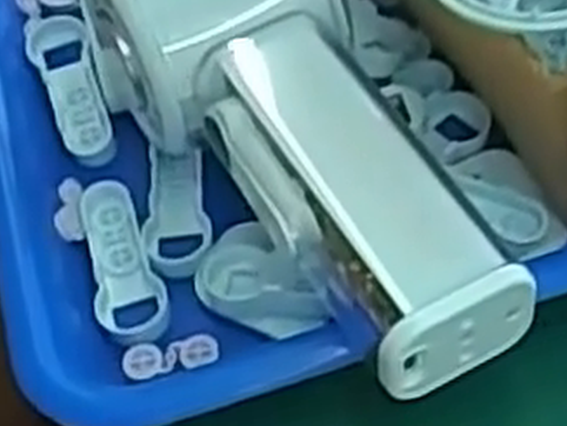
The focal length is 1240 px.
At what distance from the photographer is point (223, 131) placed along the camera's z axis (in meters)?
0.320

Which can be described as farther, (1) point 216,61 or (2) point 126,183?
(2) point 126,183

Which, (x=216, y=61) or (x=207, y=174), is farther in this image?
(x=207, y=174)

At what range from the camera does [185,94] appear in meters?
0.328

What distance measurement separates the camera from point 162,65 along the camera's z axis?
331 mm

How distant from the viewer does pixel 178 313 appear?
34.0cm

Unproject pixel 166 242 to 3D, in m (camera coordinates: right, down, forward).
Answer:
(-0.033, 0.008, 0.357)

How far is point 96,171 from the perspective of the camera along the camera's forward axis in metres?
0.368

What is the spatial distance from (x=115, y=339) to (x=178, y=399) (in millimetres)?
43

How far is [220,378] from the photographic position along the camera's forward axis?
304mm

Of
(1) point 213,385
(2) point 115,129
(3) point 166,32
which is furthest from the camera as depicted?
(2) point 115,129

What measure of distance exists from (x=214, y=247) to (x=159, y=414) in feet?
0.201

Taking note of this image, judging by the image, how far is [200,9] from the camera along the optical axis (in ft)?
1.102

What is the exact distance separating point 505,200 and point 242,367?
8.7cm

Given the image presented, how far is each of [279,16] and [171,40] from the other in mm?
29

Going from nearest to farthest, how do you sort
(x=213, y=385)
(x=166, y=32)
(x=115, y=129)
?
(x=213, y=385) → (x=166, y=32) → (x=115, y=129)

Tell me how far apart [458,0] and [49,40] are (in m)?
0.152

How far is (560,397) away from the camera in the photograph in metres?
0.319

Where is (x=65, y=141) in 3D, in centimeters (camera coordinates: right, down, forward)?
(-6.4, -2.1, 37.5)

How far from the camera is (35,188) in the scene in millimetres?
364

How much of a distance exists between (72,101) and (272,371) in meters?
0.126

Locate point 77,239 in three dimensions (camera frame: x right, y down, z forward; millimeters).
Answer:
(-57, 7, 354)
